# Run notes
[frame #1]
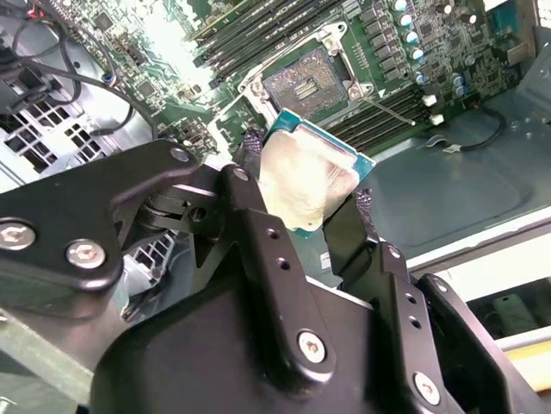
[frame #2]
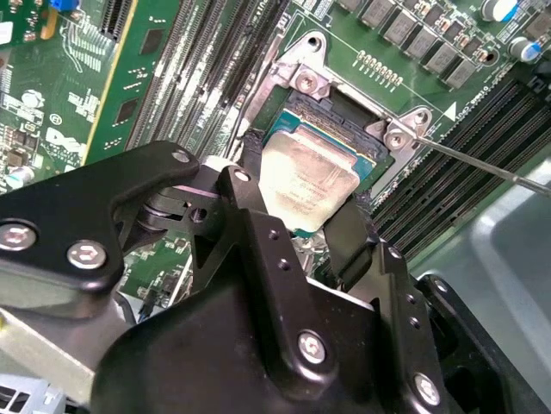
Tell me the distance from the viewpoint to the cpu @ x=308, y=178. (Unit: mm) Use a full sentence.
The camera sees the cpu @ x=308, y=178 at a depth of 143 millimetres.
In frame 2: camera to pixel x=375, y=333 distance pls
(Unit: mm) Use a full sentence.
The photo places pixel x=375, y=333 at a depth of 84 millimetres.
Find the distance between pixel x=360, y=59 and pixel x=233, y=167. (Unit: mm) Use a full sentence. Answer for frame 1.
distance from pixel x=360, y=59 to pixel x=233, y=167 is roughly 217 millimetres
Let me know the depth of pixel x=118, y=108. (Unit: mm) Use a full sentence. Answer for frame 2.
The estimated depth of pixel x=118, y=108 from the camera is 126 millimetres.
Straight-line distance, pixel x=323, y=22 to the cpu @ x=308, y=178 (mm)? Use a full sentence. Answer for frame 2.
Measured point to point, pixel x=323, y=22 and the cpu @ x=308, y=178 are 59 millimetres apart.
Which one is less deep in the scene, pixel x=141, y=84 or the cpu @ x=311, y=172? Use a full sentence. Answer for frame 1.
Looking at pixel x=141, y=84 and the cpu @ x=311, y=172, the camera sits closer to the cpu @ x=311, y=172.
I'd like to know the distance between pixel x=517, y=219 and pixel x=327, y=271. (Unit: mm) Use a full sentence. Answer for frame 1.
The Euclidean distance from pixel x=517, y=219 to pixel x=327, y=271 measures 124 millimetres.
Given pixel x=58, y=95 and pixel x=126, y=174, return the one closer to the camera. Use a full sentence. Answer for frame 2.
For pixel x=58, y=95 versus pixel x=126, y=174, closer to the camera is pixel x=126, y=174.
